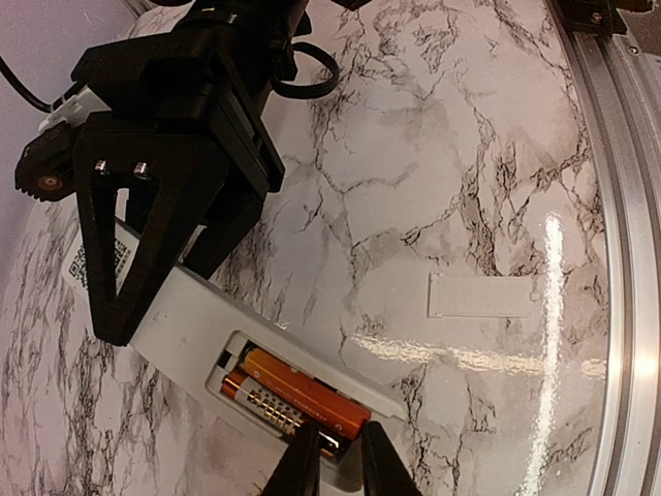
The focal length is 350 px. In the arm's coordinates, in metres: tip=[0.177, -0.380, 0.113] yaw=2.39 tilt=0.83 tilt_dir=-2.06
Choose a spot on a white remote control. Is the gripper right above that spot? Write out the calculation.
White remote control: at (181, 324)
Spot straight below the gripper: (340, 436)
Offset right in the picture ≈ -0.052 m
Offset up in the picture ≈ 0.034 m
Picture right, in the arm's axes = (cos(yaw), sin(yaw)) = (cos(2.39), sin(2.39)) = (-0.731, 0.683)
Picture up, in the arm's axes = (-sin(yaw), cos(yaw)) = (-0.683, -0.731)
Move = offset right × picture right + offset up × picture up = -0.052 × (-0.731, 0.683) + 0.034 × (-0.683, -0.731) = (0.015, -0.060) m
New position = tip + move = (0.177, -0.380) + (0.015, -0.060) = (0.192, -0.440) m
Distance to move = √(0.015² + (-0.060)²) = 0.062 m
Lined up (within 0.02 m)? 0.062 ≥ 0.02, so no
